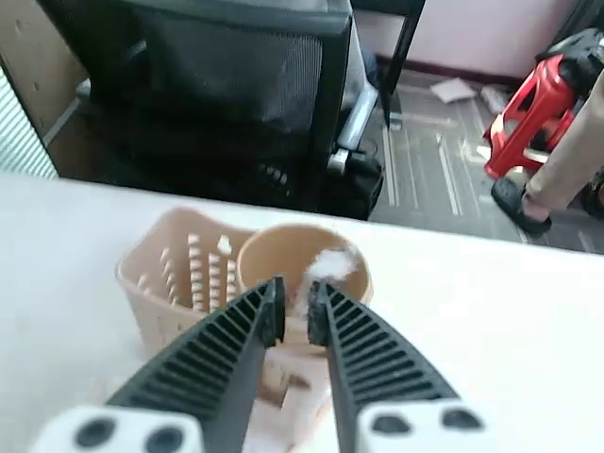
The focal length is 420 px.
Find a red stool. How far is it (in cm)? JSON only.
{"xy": [554, 99], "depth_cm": 149.5}
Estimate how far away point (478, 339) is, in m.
0.428
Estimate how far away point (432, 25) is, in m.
2.009
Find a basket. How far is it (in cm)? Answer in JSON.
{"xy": [176, 277], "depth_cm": 31.2}
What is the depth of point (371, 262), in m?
0.471
